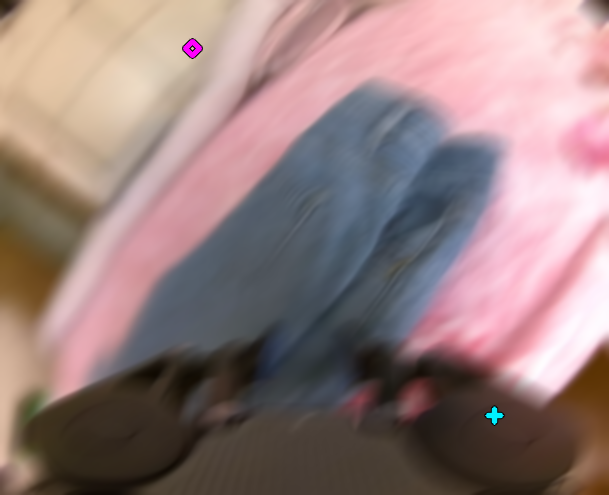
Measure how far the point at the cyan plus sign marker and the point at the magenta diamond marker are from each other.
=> 88.2 inches
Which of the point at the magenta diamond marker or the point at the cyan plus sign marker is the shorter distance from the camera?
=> The point at the cyan plus sign marker
